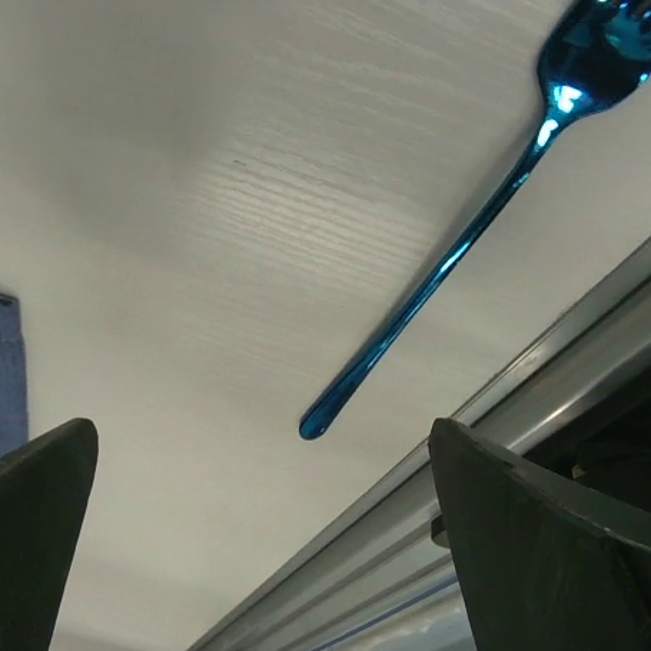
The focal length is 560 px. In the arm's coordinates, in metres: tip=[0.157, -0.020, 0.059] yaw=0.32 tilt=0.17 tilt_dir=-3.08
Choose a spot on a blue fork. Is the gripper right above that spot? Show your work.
Blue fork: pixel (605, 49)
Spot straight below the gripper: (290, 291)
Error right in the image ≈ 0.065 m
Error up in the image ≈ 0.081 m
Image right, in the arm's axes = (cos(yaw), sin(yaw)) = (cos(0.32), sin(0.32)) = (0.949, 0.315)
Image up, in the arm's axes = (-sin(yaw), cos(yaw)) = (-0.315, 0.949)
Move = error right × image right + error up × image up = 0.065 × (0.949, 0.315) + 0.081 × (-0.315, 0.949) = (0.036, 0.097) m
Target = tip + move = (0.157, -0.020) + (0.036, 0.097) = (0.193, 0.077) m
Distance to move = √(0.036² + 0.097²) = 0.103 m
Lined up (within 0.02 m)? 0.103 ≥ 0.02, so no
